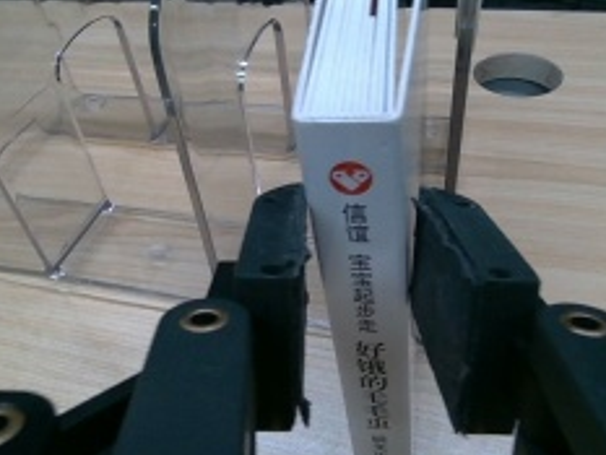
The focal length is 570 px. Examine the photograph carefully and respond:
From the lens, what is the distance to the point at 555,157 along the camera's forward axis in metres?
0.269

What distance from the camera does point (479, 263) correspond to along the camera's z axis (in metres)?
0.077

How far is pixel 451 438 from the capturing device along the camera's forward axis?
0.591 feet

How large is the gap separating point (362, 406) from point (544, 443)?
64 mm

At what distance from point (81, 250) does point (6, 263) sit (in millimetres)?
36

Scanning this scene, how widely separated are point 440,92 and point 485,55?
0.047m

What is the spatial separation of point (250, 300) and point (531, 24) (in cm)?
35.9

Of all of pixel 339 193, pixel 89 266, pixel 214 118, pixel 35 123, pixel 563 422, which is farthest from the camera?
pixel 89 266

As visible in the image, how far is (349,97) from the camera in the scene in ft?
0.260

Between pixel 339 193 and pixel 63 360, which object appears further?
pixel 63 360

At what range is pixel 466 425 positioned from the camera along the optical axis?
82 mm

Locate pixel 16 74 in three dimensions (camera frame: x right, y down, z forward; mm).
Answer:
(-104, -56, 206)

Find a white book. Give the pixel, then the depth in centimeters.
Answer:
(368,295), 9.8 centimeters

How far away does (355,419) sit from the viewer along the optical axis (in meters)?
0.139

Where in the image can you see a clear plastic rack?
(61,100)

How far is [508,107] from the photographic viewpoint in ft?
0.990

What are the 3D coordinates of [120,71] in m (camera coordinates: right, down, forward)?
(-0.120, -0.103, 0.372)

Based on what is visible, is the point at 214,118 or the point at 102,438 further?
the point at 214,118

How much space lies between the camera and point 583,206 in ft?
0.802
